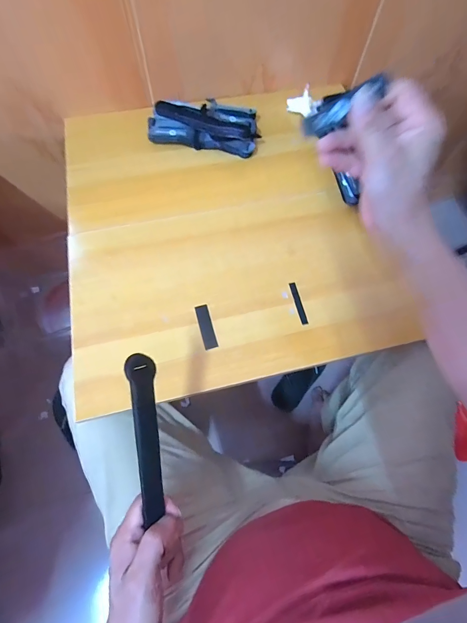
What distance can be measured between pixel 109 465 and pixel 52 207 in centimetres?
64.5

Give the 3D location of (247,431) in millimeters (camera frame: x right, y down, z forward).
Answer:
(40, 343, 897)

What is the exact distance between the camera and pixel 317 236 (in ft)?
1.620

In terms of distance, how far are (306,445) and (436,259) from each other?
2.426 ft

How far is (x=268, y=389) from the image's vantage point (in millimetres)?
927

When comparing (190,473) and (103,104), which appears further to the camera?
(103,104)

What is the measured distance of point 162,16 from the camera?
1.792 ft

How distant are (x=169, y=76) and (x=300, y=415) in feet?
2.891

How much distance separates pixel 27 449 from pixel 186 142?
0.915 meters

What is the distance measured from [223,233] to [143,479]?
1.226ft

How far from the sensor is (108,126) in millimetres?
622

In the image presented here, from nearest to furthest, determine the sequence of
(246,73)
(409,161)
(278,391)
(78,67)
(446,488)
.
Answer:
1. (409,161)
2. (446,488)
3. (78,67)
4. (246,73)
5. (278,391)

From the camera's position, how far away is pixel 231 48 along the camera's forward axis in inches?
24.13

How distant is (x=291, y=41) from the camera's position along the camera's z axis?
24.29 inches

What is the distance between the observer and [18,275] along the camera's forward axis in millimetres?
939

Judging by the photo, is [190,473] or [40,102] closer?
[190,473]

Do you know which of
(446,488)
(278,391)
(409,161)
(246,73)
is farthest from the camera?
(278,391)

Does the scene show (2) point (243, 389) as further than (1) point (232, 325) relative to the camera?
Yes

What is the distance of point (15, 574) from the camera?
765mm

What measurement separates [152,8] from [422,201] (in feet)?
1.907

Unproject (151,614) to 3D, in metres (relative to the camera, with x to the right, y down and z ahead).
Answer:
(-0.069, 0.252, 0.260)

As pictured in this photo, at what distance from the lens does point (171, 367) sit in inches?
16.91

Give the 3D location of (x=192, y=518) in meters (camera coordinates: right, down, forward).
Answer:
(-0.053, 0.264, 0.398)
